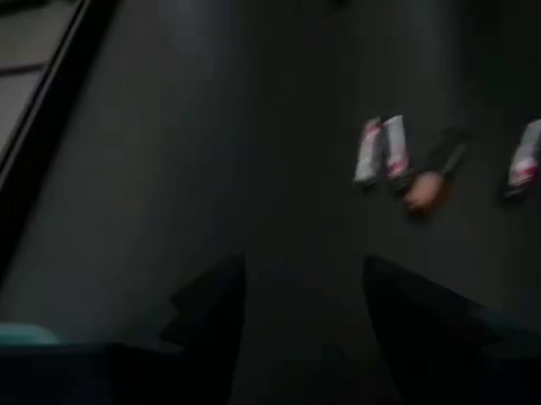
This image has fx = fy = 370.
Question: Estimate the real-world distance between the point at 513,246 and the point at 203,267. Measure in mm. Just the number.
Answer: 161

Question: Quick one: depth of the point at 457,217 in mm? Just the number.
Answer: 185

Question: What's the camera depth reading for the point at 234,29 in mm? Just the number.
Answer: 300

